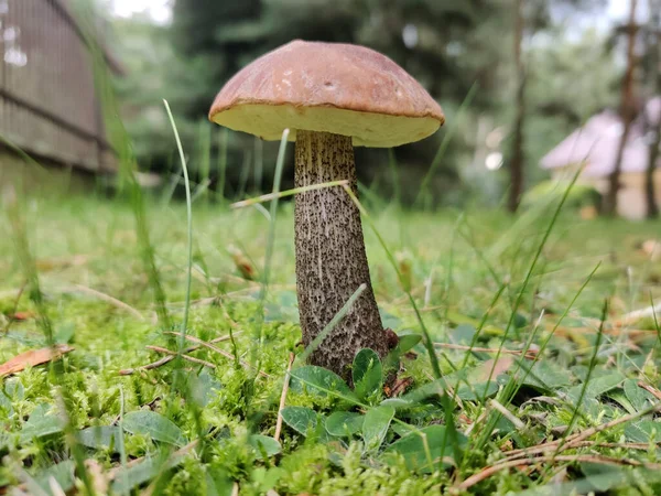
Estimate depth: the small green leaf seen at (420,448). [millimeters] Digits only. 185
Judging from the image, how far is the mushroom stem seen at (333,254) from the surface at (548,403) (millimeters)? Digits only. 95
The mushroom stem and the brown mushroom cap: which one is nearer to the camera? brown mushroom cap
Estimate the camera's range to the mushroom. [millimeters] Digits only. 239
